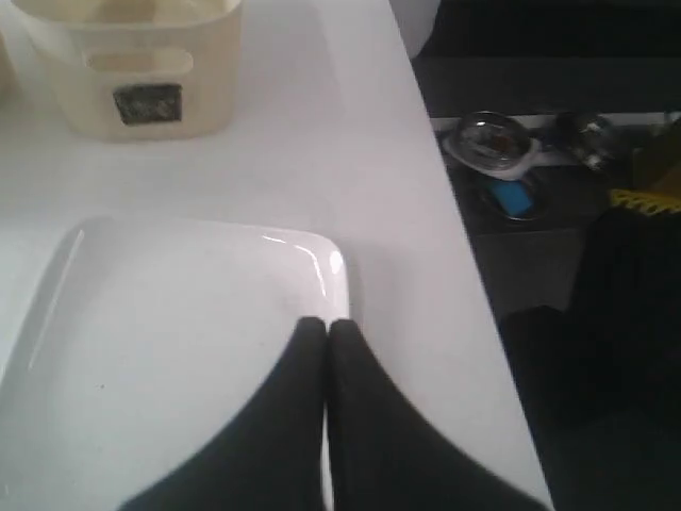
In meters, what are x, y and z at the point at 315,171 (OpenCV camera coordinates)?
(-0.024, -0.064, 0.538)

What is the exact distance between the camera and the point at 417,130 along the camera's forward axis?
59.0 cm

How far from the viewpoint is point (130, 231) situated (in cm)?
47.8

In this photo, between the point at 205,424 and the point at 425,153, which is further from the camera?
the point at 425,153

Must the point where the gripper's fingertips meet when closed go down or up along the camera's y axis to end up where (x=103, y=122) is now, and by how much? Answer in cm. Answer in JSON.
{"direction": "up", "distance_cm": 12.7}

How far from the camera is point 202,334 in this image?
0.43m

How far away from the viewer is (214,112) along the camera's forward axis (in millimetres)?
482

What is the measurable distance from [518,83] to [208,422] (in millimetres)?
1116

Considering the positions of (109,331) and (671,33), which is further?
(671,33)

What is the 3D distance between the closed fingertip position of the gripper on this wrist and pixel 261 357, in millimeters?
315

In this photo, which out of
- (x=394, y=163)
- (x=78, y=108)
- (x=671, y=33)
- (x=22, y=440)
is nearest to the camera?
(x=22, y=440)

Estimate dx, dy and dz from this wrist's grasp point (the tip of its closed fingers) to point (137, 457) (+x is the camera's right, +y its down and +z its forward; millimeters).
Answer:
(-141, 125, 253)

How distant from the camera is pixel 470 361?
439 millimetres

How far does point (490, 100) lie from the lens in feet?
4.10

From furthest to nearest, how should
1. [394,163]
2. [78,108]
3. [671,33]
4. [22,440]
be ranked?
[671,33]
[394,163]
[78,108]
[22,440]

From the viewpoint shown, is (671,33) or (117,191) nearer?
(117,191)

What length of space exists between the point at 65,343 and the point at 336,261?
9.06 inches

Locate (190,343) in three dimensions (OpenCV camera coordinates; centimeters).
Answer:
(-11.9, 8.8, 42.4)

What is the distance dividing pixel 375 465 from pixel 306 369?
33 millimetres

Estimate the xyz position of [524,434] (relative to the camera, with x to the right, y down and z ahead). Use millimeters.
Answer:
(144, 155, 410)

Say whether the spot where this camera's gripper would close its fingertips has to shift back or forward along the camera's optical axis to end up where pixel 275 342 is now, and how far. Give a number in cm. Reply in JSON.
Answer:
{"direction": "forward", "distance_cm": 31.0}

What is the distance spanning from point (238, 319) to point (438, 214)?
0.22 m

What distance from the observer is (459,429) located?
407 millimetres

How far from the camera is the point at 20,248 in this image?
18.08 inches

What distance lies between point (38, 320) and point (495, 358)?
373 millimetres

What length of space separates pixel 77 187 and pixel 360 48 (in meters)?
0.37

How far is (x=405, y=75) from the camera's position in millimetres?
644
